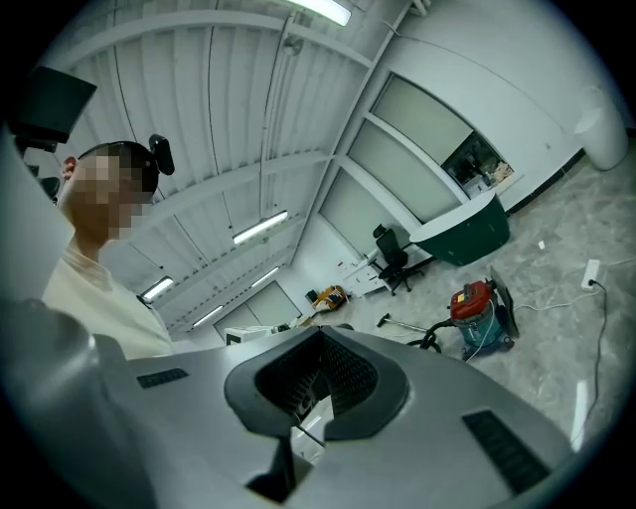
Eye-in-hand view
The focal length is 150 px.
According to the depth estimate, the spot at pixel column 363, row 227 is 337 cm from the camera.
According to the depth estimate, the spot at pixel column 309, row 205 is 383 cm from the camera.
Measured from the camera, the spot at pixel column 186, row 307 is 334 cm away.
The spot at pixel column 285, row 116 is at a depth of 152 cm.
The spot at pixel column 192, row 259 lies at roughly 232 cm from the camera.
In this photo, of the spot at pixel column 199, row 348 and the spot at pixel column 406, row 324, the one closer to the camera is the spot at pixel column 406, row 324.
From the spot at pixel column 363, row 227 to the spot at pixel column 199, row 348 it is 662 cm.
